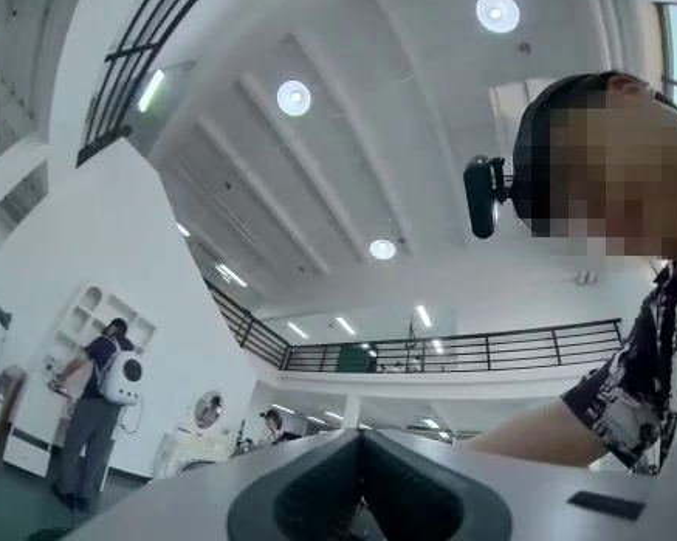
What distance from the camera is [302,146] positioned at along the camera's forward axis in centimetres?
511.6

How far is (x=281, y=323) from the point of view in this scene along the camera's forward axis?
916.6cm

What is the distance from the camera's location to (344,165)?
525.1 cm

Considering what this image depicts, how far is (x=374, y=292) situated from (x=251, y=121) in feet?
16.950

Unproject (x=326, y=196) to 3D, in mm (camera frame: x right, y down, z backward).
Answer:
(-310, -1833, -5792)

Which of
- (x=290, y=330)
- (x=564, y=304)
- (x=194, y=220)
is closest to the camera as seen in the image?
(x=564, y=304)

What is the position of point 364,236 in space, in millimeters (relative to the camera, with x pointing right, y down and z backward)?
(718, -951, -6507)

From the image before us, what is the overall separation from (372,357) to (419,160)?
4.453 metres

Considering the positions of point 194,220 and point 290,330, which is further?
point 290,330

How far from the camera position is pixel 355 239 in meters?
6.523

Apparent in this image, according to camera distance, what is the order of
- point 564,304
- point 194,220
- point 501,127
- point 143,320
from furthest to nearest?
point 194,220, point 564,304, point 501,127, point 143,320

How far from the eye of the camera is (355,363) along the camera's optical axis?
5122mm

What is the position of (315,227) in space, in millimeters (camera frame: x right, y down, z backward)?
(-652, -1227, -6669)

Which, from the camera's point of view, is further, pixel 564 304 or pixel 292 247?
pixel 292 247

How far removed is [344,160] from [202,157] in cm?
364.6

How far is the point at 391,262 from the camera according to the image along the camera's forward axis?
6.672m

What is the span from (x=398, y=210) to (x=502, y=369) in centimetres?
406.6

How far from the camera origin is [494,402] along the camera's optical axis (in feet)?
9.953

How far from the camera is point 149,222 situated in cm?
274.2

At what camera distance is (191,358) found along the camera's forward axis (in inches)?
111.02

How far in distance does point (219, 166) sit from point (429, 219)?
5418mm

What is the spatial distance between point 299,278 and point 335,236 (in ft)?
7.195

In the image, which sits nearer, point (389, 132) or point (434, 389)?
point (434, 389)
